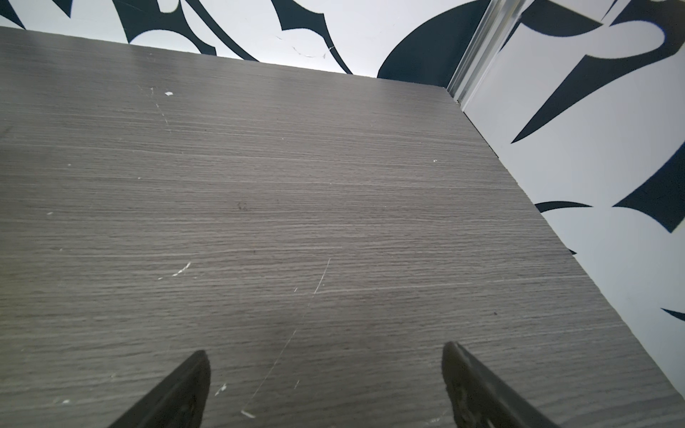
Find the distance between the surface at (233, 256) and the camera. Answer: 16.9 cm.
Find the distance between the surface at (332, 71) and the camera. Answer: 40.0 cm.
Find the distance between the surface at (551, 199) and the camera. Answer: 29.7 cm.
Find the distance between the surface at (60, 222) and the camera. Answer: 16.3 cm.
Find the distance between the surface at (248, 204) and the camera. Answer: 19.7 cm.
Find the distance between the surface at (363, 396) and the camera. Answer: 13.4 cm.
